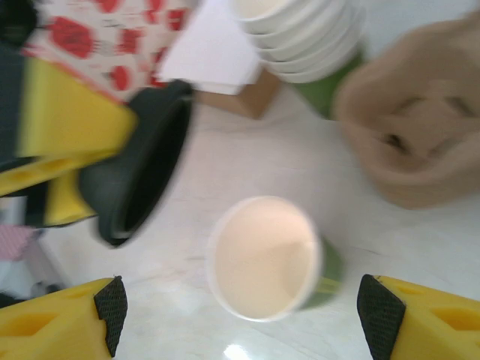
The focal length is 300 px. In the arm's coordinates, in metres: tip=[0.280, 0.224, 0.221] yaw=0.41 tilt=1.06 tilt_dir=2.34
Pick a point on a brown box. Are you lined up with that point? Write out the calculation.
Brown box: at (256, 97)
Going straight down, the gripper lands at: (373, 321)
Offset right in the image ≈ -0.079 m
Offset up in the image ≈ 0.265 m
Image right, in the arm's axes = (cos(yaw), sin(yaw)) = (cos(0.41), sin(0.41)) = (0.917, 0.399)
Image up, in the arm's axes = (-sin(yaw), cos(yaw)) = (-0.399, 0.917)
Move = offset right · image right + offset up · image up = -0.079 · (0.917, 0.399) + 0.265 · (-0.399, 0.917) = (-0.178, 0.211) m
Goal = tip + move = (0.280, 0.224) + (-0.178, 0.211) = (0.102, 0.435) m
Length of the move = √((-0.178)² + 0.211²) = 0.276 m
Lined up (within 0.02 m)? 0.276 ≥ 0.02, so no
